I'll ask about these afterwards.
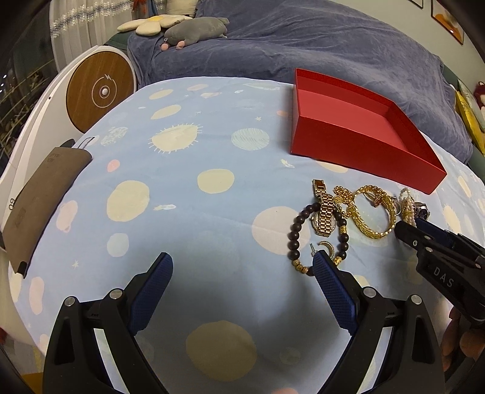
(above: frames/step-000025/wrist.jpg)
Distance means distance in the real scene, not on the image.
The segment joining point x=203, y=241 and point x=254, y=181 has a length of 0.076 m.
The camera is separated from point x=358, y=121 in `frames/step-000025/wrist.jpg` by 0.272 m.
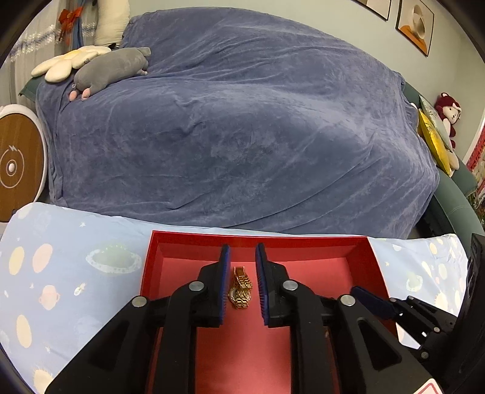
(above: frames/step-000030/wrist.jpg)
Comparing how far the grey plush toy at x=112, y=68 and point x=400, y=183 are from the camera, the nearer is the grey plush toy at x=112, y=68.
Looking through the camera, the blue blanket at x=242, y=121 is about 0.555 m away.
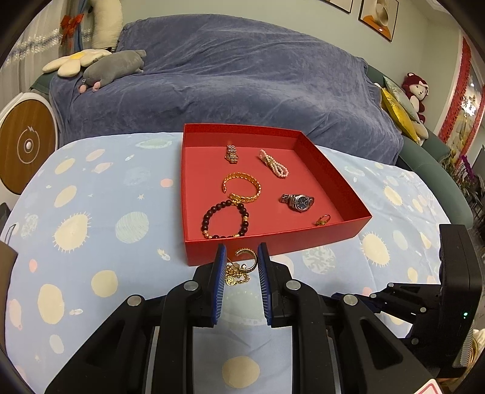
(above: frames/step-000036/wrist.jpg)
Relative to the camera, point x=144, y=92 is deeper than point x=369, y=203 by 0.334 m.
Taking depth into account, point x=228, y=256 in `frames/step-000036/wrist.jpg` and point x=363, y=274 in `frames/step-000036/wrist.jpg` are 0.186 m apart.
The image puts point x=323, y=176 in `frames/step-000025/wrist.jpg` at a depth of 0.185 m.
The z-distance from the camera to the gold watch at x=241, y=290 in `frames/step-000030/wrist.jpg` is 0.168 m.
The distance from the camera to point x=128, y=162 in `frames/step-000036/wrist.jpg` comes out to 0.280 m.
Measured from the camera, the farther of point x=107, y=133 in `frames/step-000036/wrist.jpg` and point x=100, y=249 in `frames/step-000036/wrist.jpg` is point x=107, y=133 in `frames/step-000036/wrist.jpg`.
